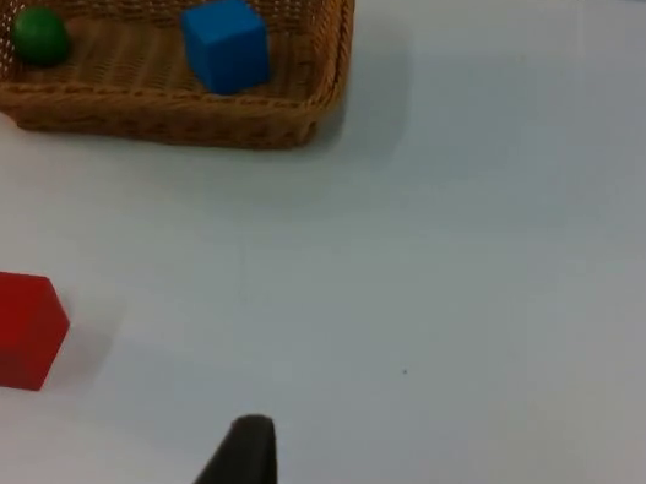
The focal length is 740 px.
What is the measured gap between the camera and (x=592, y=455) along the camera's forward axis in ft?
1.345

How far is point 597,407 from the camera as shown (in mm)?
430

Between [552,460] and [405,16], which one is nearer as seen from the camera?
[552,460]

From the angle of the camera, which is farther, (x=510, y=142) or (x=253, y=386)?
(x=510, y=142)

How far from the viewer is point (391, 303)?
0.478 metres

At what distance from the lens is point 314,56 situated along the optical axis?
626 millimetres

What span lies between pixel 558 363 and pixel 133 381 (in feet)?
0.829

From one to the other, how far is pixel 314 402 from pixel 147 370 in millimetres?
102

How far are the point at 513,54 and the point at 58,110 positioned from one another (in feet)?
1.252

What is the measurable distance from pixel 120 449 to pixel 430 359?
0.186m

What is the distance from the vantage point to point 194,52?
58.0 cm

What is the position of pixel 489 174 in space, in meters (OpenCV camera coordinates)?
(0.124, -0.050, 0.560)

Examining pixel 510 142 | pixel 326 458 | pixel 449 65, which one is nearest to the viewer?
pixel 326 458

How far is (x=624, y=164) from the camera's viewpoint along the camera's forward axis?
0.567 metres

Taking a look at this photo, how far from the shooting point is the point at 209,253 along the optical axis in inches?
19.87

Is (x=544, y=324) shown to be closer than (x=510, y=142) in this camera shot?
Yes

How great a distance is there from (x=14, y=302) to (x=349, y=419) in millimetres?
198

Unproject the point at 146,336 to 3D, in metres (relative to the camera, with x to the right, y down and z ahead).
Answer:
(-0.109, 0.058, 0.458)

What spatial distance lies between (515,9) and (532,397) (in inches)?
16.52

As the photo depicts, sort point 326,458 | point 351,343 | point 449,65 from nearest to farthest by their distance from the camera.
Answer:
point 326,458, point 351,343, point 449,65

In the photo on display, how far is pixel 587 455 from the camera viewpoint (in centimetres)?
41.0

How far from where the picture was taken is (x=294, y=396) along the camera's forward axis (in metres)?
0.432

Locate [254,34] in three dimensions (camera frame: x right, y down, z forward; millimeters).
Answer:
(-52, -156, 568)
